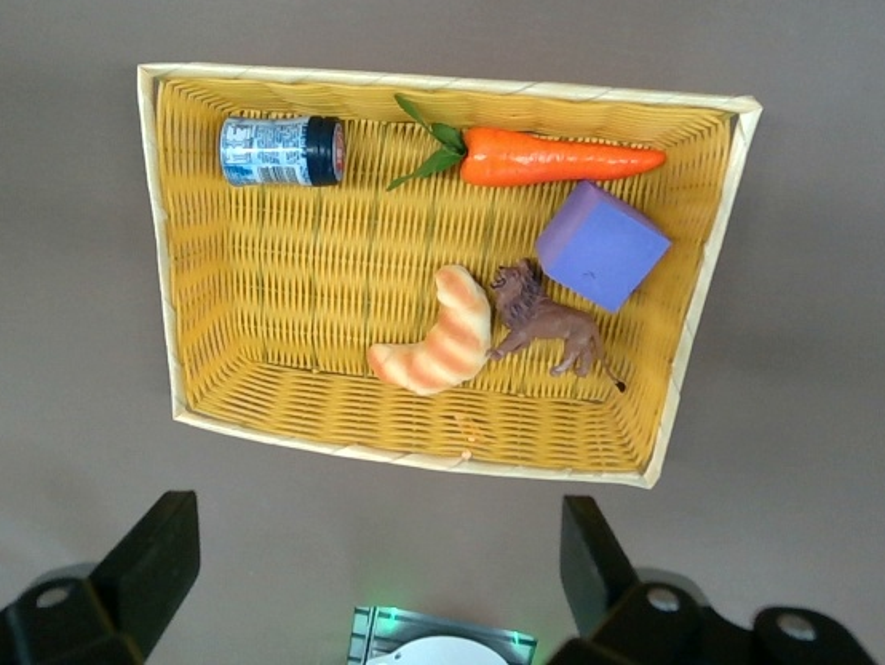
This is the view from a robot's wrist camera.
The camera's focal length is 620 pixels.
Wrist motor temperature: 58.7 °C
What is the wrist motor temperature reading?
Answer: 58.7 °C
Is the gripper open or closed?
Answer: The gripper is open.
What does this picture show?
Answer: A yellow woven basket on a grey surface holds a toy carrot, a purple block, a lion figure, a croissant-shaped item and a small blue container with a dark lid, with a gripper's black fingers at the bottom edge.
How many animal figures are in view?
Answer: One.
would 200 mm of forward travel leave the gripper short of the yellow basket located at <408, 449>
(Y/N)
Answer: Y.
